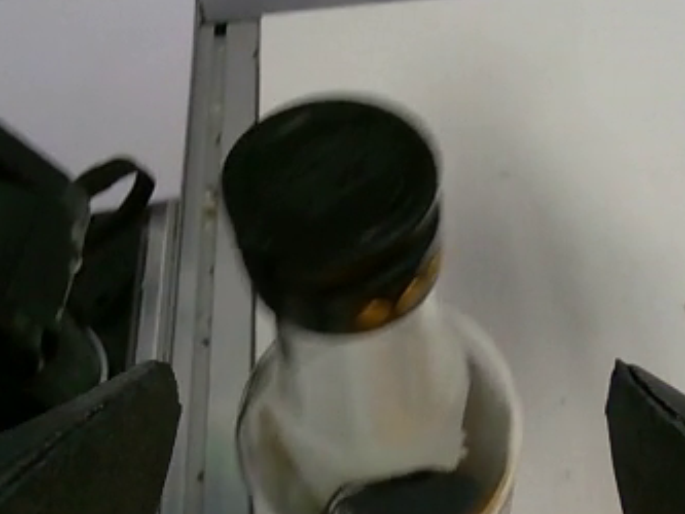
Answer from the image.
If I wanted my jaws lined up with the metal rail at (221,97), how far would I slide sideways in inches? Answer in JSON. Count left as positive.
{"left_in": 4.7}
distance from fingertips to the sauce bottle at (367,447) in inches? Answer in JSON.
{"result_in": 0.6}
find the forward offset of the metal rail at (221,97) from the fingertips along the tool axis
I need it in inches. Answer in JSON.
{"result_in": 12.7}
